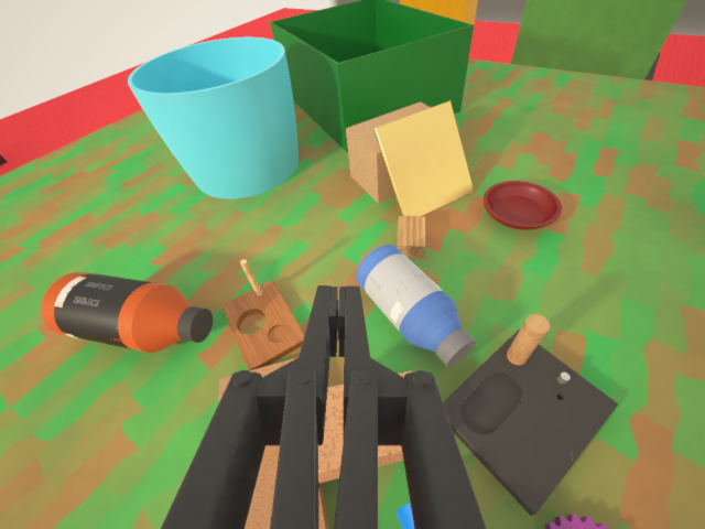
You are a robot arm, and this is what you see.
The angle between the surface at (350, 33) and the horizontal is 90 deg.
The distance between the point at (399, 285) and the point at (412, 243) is 86 millimetres.
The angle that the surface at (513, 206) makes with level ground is 0 deg.
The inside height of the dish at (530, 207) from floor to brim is 12 millimetres.
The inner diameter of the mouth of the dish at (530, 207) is 74 millimetres.
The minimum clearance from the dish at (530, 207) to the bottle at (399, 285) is 125 millimetres.
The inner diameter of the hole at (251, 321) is 28 millimetres.
